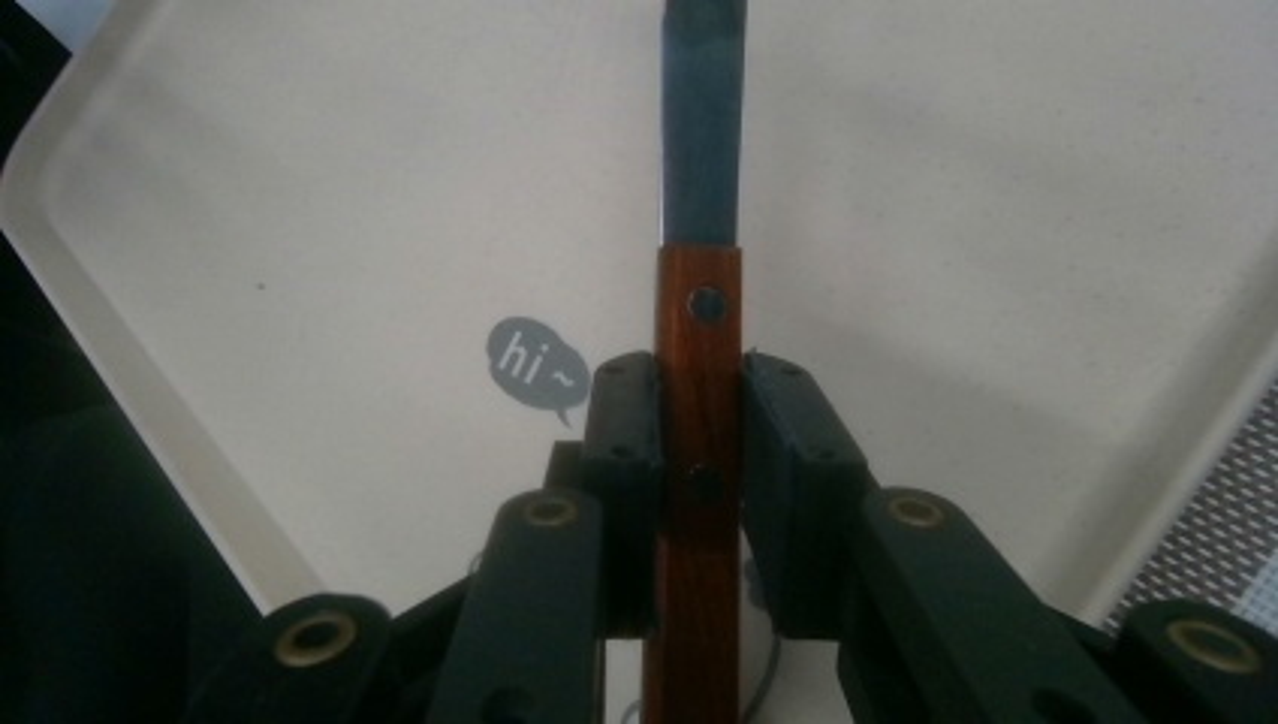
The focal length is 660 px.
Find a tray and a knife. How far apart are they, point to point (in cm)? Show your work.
Tray: pixel (978, 182), depth ≈ 12.7 cm
Knife: pixel (700, 396), depth ≈ 8.7 cm
Offset across the image ≈ 7.0 cm
Depth offset = 12.7 − 8.7 = 4.0 cm
Straight-line distance = √(offset across the image² + depth offset²) = √(7.0² + 4.0²) = 8.1 cm
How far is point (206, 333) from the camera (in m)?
0.204
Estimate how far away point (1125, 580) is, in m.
0.102
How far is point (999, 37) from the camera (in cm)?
13.3
